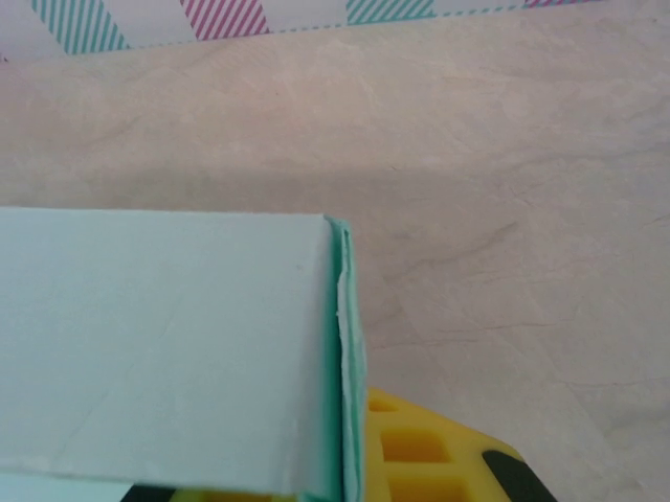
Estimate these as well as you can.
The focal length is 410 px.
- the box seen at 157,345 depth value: 5.0 cm.
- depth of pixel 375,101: 35.1 cm.
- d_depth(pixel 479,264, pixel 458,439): 19.2 cm.
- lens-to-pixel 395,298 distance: 25.6 cm.
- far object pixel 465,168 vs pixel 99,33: Pixel 99,33.
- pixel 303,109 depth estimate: 36.1 cm.
